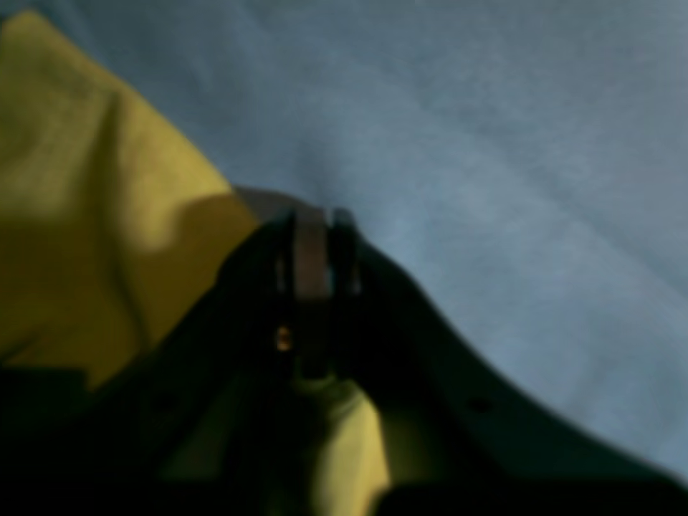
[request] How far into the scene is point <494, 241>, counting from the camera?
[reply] About 13.3 centimeters
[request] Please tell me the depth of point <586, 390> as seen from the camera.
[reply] About 15.9 centimeters
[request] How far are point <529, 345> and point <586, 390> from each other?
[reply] About 3.7 centimeters
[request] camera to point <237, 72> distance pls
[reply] About 9.9 centimeters
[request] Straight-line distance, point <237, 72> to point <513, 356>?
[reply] About 12.9 centimeters
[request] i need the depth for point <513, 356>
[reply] About 14.4 centimeters
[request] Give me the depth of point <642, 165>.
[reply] About 14.8 centimeters
